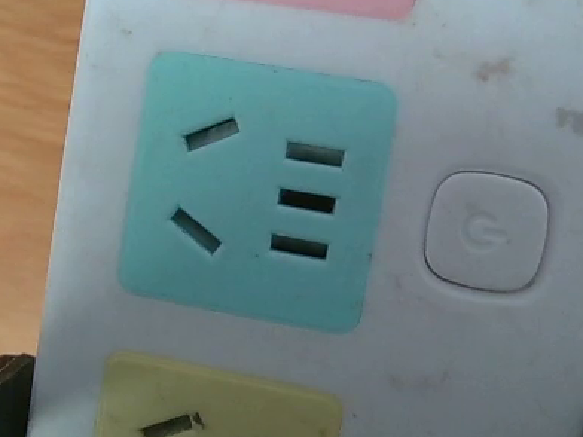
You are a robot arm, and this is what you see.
From where the camera is, is the spot at pixel [17, 191] the more distant one compared to the spot at pixel [235, 12]?
Answer: yes
Kindly provide the distance between the spot at pixel [17, 191] and the strip at [473, 89].
Answer: They're about 93 millimetres apart.
Camera-to-spot at pixel [223, 260] range?
Answer: It's roughly 78 millimetres from the lens.
If you stretched a string from the spot at pixel [223, 260] straight to the spot at pixel [391, 363], how long would it be?
Answer: Roughly 26 millimetres in a straight line.
Find the depth of the spot at pixel [426, 149].
Answer: Approximately 74 millimetres.
How much distance separates the camera from the strip at [473, 89]?
Answer: It's 73 millimetres away.
